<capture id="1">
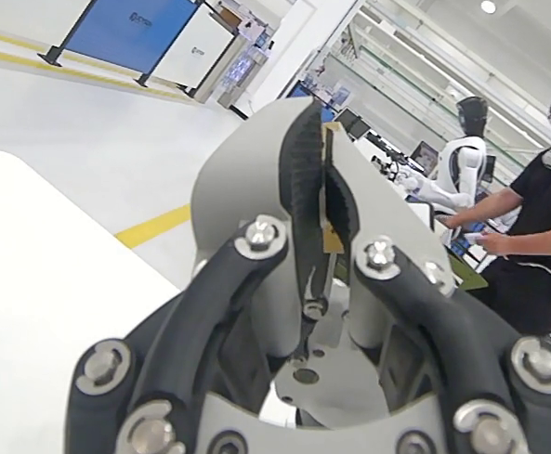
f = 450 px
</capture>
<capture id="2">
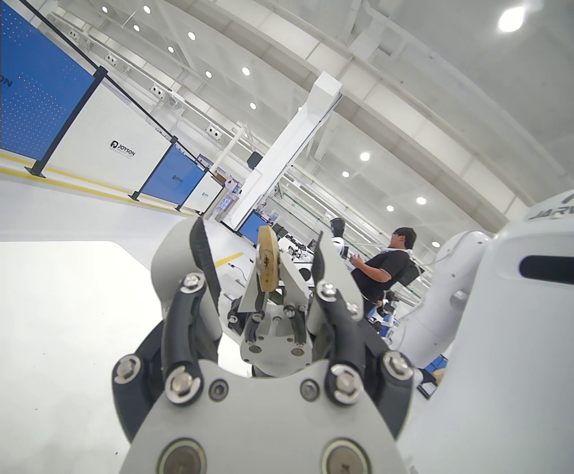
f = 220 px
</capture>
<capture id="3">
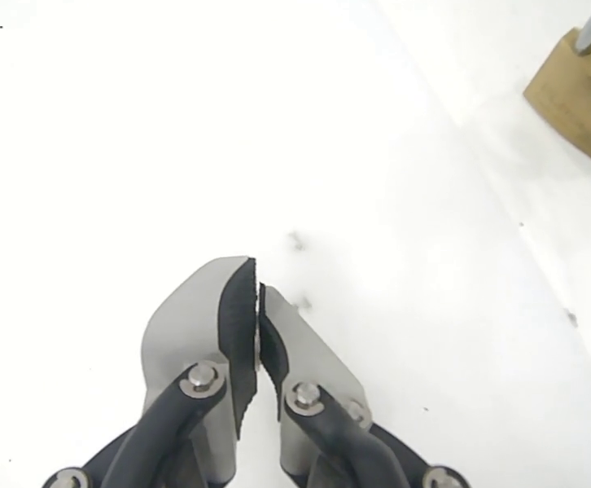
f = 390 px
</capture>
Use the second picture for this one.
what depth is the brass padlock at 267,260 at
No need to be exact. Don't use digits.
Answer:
One hundred seventy-three millimetres.
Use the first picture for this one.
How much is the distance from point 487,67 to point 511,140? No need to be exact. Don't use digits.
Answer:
One thousand three hundred thirty-nine millimetres.
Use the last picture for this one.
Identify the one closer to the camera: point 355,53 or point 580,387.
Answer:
Point 580,387.
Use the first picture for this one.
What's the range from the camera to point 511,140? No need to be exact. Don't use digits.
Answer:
Six thousand seven hundred sixty-four millimetres.
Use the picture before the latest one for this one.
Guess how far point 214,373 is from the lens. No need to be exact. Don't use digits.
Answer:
Seventy millimetres.
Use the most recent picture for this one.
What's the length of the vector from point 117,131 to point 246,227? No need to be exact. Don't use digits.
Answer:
Eighty-six millimetres.
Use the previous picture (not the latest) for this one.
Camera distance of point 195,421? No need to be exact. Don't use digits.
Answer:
Fifty-nine millimetres.
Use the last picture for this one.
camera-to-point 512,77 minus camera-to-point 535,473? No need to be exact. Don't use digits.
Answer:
Thirty-eight millimetres.
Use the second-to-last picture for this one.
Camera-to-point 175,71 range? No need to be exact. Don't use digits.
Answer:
Six thousand nine hundred seventy-six millimetres.
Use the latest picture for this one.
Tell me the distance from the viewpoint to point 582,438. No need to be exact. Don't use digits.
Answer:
One hundred forty-one millimetres.
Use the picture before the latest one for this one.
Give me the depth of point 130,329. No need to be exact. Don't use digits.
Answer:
Four hundred thirty-one millimetres.
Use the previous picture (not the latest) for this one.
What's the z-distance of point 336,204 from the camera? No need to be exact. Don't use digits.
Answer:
Seven thousand four hundred ninety-eight millimetres.
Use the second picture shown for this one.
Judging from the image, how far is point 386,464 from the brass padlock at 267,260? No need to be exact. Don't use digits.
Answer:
One hundred thirty-three millimetres.
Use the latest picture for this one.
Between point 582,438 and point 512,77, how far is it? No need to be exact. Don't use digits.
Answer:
One hundred forty-nine millimetres.
